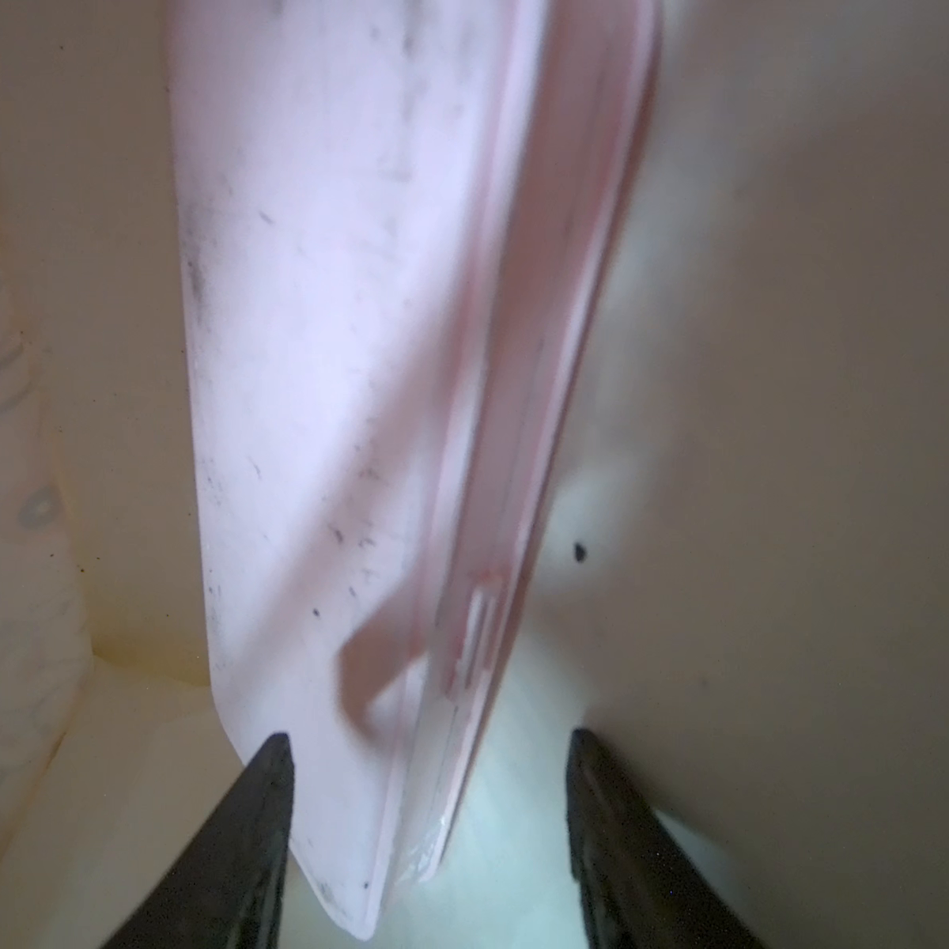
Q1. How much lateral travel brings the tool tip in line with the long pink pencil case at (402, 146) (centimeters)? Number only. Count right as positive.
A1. -0.3

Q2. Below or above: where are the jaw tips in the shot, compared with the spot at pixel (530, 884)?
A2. above

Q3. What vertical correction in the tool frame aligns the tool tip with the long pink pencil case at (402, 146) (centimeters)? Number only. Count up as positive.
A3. +9.1

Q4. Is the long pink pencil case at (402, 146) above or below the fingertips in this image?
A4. above

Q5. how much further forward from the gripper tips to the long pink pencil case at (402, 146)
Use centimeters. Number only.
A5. 0.6

